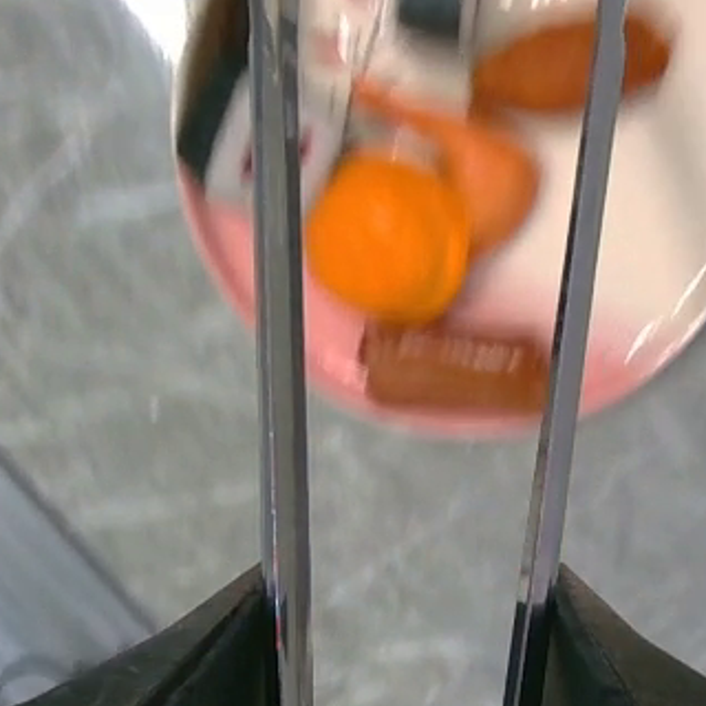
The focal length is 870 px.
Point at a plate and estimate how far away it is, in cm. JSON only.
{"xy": [698, 142], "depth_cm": 29.5}
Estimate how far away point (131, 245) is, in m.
0.34
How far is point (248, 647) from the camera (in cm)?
11.5
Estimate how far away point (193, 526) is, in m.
0.39
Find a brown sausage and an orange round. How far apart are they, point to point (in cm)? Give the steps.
Brown sausage: at (418, 365), depth ≈ 32.5 cm
Orange round: at (389, 226), depth ≈ 28.7 cm
Offset in the image plane ≈ 4.2 cm
Depth offset = 32.5 - 28.7 = 3.8 cm
Total distance = √(offset in the image plane² + depth offset²) = √(4.2² + 3.8²) = 5.7 cm
